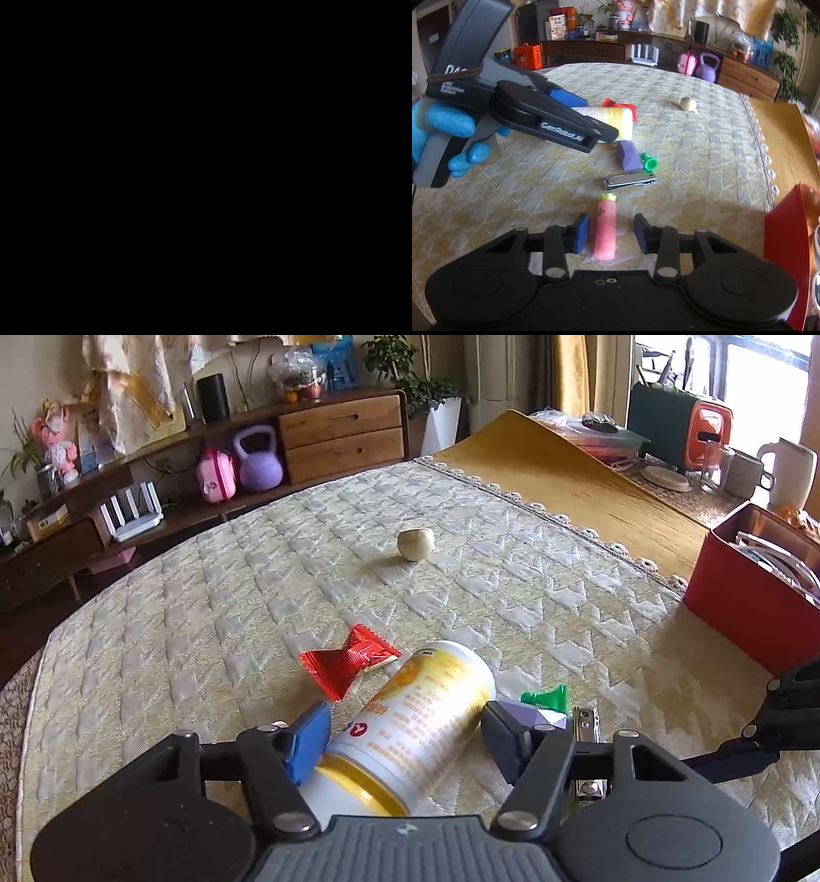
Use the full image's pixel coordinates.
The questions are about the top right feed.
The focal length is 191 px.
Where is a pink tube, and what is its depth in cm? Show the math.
Pixel: (606, 229)
Edges: (596, 226), (616, 227)
Size in pixels = √((616 - 596)² + (227 - 226)²) = 20 px
Physical size ≈ 1.7 cm
Distance from the camera = focal length · physical size / size in pixels = 191 · 1.7 / 20 = 16.2 cm
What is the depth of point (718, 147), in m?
0.249
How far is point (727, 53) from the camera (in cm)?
111.1
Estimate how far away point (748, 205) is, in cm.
18.2
